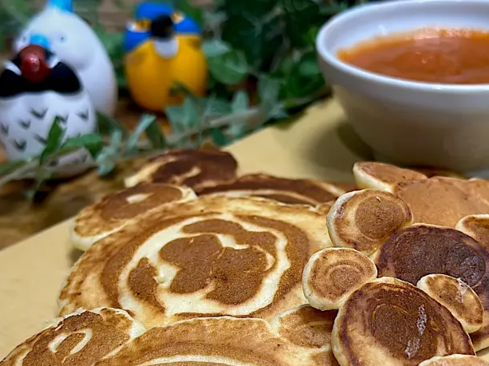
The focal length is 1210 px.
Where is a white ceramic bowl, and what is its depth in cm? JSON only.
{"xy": [446, 107], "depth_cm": 47.6}
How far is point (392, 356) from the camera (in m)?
0.389
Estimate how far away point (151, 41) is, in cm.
58.1
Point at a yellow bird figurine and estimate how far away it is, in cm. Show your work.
Pixel: (163, 56)
Endpoints: (159, 2), (164, 108)
Size in pixels = √((164 − 159)² + (108 − 2)²) = 106 px
True size ≈ 5.1 cm
Distance = focal length × true size ÷ size in pixels = 1210 × 5.1 ÷ 106 = 58.2 cm
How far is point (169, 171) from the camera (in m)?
0.498
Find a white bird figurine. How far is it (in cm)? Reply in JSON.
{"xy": [72, 45], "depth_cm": 53.7}
